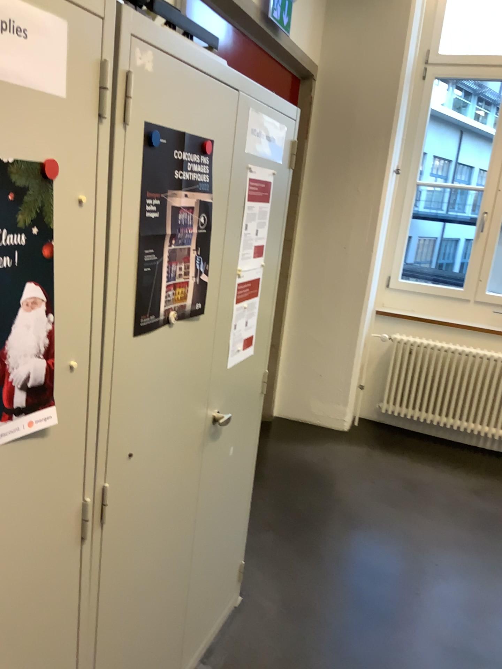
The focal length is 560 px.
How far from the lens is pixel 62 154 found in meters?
0.86

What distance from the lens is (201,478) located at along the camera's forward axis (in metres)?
1.72

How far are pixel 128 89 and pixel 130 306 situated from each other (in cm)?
40

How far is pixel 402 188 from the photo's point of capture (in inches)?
159

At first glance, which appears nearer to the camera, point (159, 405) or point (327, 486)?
point (159, 405)

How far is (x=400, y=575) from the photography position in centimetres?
252

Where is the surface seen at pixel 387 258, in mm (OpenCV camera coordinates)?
(1004, -502, 4070)

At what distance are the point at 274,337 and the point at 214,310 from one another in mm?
2466

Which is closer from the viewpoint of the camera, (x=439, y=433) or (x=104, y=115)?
(x=104, y=115)

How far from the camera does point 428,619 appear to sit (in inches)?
89.0

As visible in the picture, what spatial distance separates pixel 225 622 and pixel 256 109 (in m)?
1.84

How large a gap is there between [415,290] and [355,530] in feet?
6.74

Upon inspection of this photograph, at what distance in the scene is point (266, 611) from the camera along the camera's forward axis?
221 centimetres

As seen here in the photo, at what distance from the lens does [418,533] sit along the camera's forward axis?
2.87 metres

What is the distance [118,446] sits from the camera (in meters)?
1.19

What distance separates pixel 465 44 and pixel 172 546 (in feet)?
12.6

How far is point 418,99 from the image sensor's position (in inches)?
155

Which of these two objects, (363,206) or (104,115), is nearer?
(104,115)

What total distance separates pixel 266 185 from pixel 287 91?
1966 millimetres

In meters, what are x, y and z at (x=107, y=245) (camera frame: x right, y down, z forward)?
(-0.26, -0.15, 1.01)

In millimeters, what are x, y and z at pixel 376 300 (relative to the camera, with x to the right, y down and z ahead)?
(948, -200, 4160)

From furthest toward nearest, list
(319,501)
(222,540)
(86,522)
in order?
(319,501) > (222,540) > (86,522)

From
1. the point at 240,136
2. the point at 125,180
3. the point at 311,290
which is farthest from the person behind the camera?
the point at 311,290
